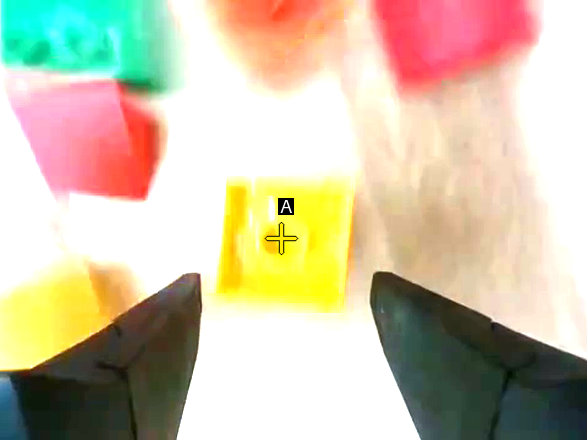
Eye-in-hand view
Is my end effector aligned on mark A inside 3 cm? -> Yep.
